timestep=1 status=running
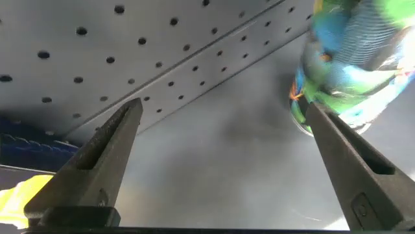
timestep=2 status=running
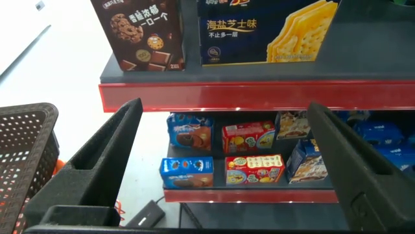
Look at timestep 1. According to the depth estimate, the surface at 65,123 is 154 millimetres from the camera.
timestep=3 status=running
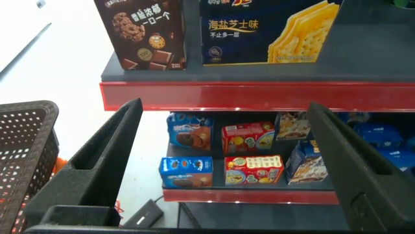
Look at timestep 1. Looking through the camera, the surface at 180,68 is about 167 millimetres away.
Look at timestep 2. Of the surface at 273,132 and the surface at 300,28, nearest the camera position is the surface at 300,28.
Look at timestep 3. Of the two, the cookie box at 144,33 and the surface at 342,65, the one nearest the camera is the cookie box at 144,33.
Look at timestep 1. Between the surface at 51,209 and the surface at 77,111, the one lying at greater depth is the surface at 77,111.
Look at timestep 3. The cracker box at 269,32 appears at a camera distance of 251 millimetres.
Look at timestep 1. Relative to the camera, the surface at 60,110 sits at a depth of 144 millimetres.
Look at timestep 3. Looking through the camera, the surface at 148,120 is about 1356 millimetres away.
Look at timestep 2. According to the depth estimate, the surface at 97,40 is 1990 millimetres from the camera.
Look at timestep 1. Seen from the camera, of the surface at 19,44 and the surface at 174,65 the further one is the surface at 174,65.
